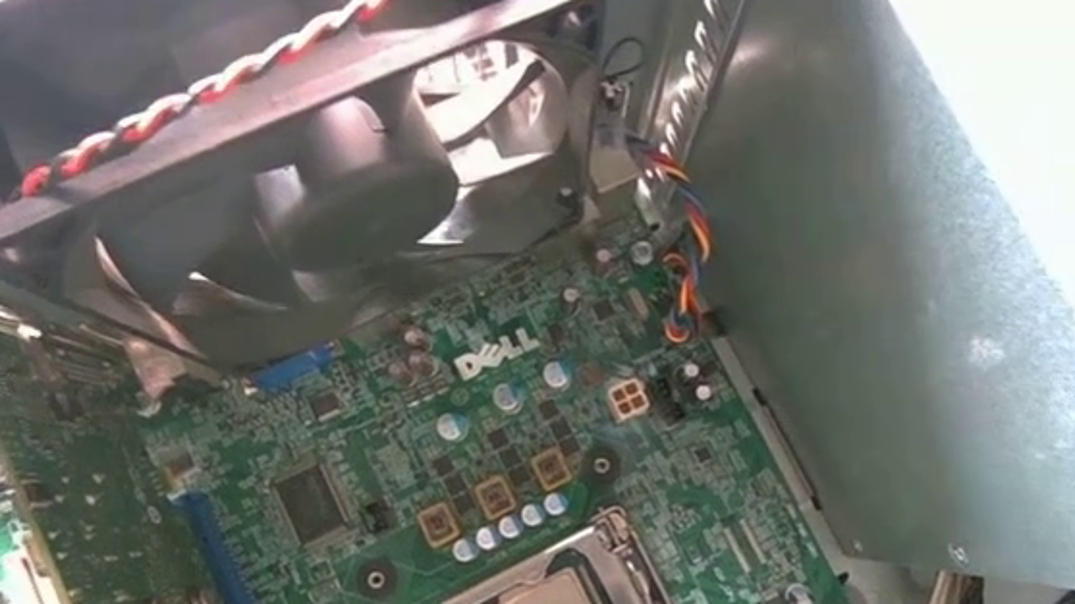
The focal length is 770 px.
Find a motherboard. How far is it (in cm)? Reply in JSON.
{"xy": [367, 556], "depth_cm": 23.0}
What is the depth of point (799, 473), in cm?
25.1
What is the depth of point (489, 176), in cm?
16.9
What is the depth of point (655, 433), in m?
0.244
